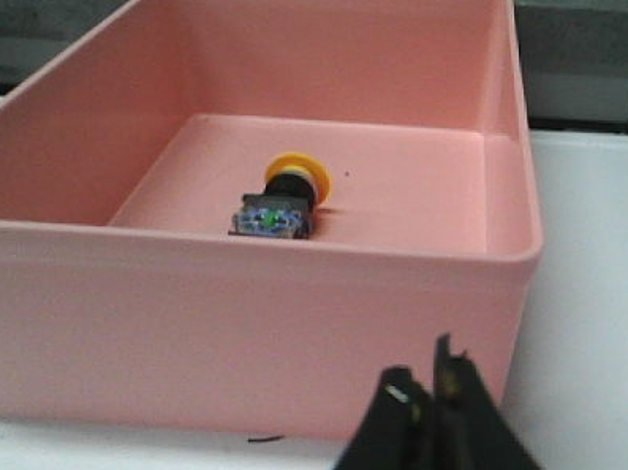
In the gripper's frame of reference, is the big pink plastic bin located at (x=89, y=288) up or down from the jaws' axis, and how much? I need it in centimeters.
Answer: down 5.4 cm
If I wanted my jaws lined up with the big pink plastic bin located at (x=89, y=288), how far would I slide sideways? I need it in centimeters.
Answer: left 12.1 cm
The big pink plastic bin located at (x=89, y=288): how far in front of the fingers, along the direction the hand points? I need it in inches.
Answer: roughly 6.1 in
